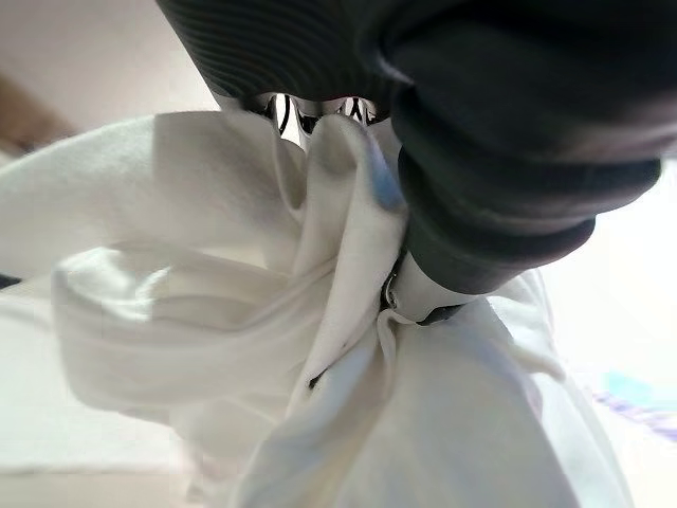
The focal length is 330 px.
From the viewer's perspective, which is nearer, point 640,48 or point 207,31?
point 640,48

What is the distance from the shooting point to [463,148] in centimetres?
6.1

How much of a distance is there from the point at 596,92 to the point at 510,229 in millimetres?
31

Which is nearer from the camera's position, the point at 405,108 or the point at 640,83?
the point at 640,83

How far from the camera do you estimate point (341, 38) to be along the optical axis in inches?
2.76

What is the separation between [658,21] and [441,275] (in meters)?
0.056

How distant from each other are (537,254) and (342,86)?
0.062 m

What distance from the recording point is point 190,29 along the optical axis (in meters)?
0.078

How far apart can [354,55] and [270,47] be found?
2.3 centimetres

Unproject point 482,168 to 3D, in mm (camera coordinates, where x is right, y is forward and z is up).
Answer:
(25, 61, 19)

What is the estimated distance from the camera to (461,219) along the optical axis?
0.073 metres

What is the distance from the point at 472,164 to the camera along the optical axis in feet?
0.201

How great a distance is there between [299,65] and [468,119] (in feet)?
0.155

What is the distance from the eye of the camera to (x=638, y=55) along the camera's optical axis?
0.132 ft

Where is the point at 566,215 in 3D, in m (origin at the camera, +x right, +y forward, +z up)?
(0.043, 0.064, 0.011)

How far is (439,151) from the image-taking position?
64 mm

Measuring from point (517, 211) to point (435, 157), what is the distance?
0.019m

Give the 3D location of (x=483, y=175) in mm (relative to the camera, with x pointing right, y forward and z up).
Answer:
(25, 61, 18)

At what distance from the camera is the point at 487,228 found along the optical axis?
0.073 metres

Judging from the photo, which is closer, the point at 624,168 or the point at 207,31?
the point at 624,168

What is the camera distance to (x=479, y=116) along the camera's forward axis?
0.053m
